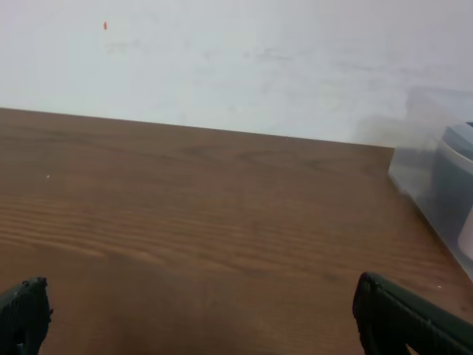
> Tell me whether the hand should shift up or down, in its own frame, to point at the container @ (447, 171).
down
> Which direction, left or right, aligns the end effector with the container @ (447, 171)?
right
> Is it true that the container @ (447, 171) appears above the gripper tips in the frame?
yes
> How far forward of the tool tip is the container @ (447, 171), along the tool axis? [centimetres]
28.6
